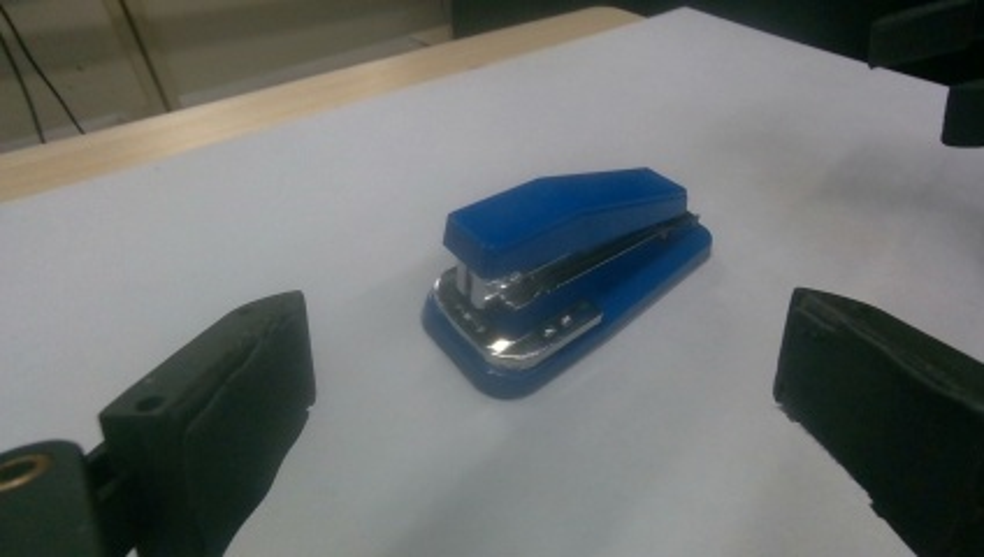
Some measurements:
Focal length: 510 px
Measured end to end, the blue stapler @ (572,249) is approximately 11.6 centimetres.
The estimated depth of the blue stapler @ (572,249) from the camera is 17.5 centimetres.
